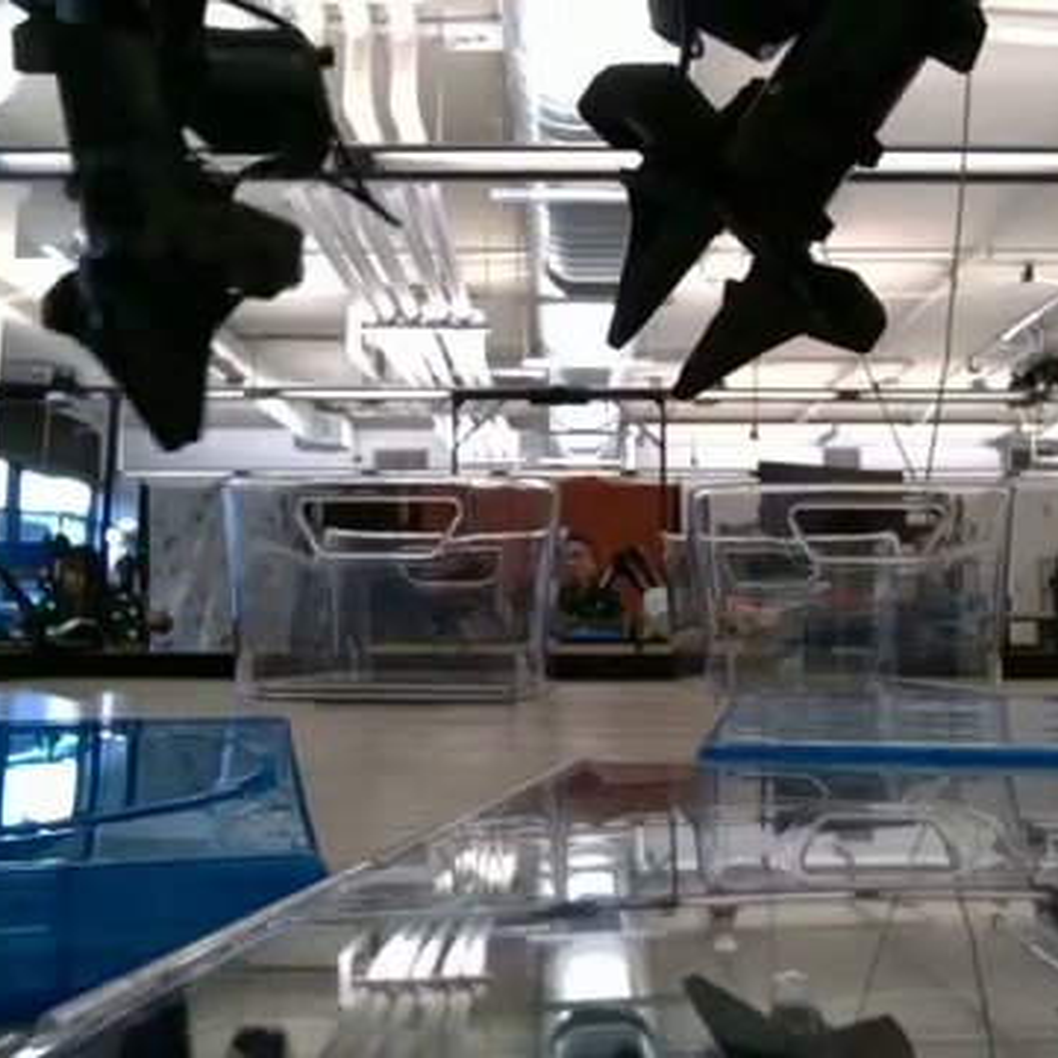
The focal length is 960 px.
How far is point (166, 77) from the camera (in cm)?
49.5
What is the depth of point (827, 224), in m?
0.443
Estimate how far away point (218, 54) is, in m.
0.501
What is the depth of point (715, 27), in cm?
46.1
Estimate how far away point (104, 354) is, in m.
0.504
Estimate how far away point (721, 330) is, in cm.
47.6
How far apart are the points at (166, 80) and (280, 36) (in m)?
0.076
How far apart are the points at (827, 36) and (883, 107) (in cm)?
4.0
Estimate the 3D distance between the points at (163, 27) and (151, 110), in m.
0.056
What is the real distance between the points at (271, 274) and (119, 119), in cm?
10.6
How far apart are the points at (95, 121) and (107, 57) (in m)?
0.033
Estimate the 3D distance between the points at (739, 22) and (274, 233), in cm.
24.0
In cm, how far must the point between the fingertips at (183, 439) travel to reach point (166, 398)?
2.8
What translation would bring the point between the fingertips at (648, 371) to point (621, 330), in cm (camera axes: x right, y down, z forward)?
-1.4, -1.5, -2.1
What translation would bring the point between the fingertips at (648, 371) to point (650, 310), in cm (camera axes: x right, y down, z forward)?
-0.1, -2.3, -2.8
